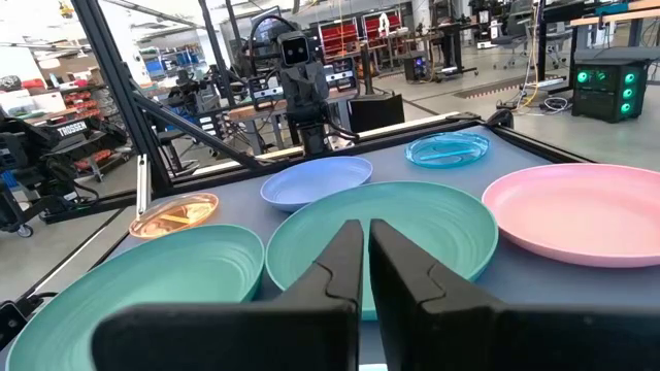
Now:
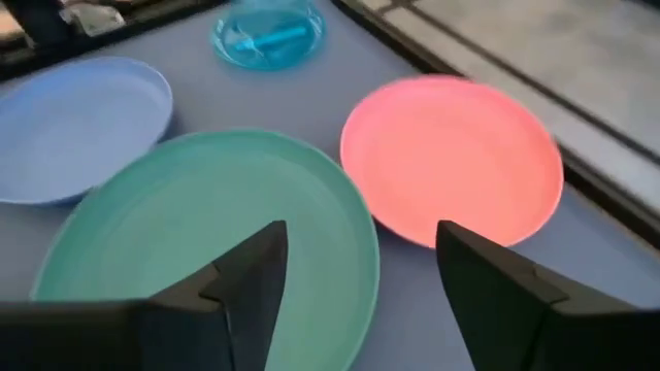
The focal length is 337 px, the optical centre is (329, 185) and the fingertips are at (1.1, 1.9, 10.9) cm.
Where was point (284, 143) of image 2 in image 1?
[439, 188]
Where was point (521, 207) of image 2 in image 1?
[651, 240]
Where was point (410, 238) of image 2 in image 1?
[526, 240]
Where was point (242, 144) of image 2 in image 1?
[411, 189]
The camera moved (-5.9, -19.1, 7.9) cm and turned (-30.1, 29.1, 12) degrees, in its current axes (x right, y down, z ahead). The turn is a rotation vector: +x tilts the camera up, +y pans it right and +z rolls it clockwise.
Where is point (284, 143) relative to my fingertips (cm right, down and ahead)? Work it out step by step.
Match in image 1: (439, 188)
Lens distortion: small
With the camera's turn undone = (439, 188) rotated by (30.1, -29.1, -12) degrees = (240, -14)
Shift in y = -14 - 143 = -157 px
Pixels from centre = -14 - 185 = -199 px
Depth = (focal length * move down - pixels from centre * move ahead) / shift = (337 * (-19.1) - (-199) * 7.9) / (-157) = (-6436.7 - (-1572.1)) / (-157) = -4864.6 / (-157) = 31.0 cm
Right of the camera = (x - centre x) * depth / focal length = (284 - 329) * 31.0 / 337 = -4.1 cm
Down from the camera = (y - centre y) * depth / focal length = (143 - 185) * 31.0 / 337 = -3.9 cm
Offset = (right, down, depth) - fingertips = (-4.1, -3.9, 31.0) - (1.1, 1.9, 10.9) = (-5.2, -5.8, 20.1) cm
Is that point where the fingertips would close? no
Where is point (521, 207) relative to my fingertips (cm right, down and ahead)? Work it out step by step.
Match in image 1: (651, 240)
Lens distortion: small
With the camera's turn undone = (651, 240) rotated by (30.1, -29.1, -12) degrees = (416, 22)
Shift in y = 22 - 207 = -185 px
Pixels from centre = 22 - 185 = -163 px
Depth = (focal length * move down - pixels from centre * move ahead) / shift = (337 * (-19.1) - (-163) * 7.9) / (-185) = (-6436.7 - (-1287.7)) / (-185) = -5149 / (-185) = 27.8 cm
Right of the camera ≈ 16.0 cm
Down from the camera ≈ 1.8 cm
Offset = (right, down, depth) - fingertips = (16.0, 1.8, 27.8) - (1.1, 1.9, 10.9) = (14.9, -0.1, 16.9) cm
Is that point where the fingertips would close? no
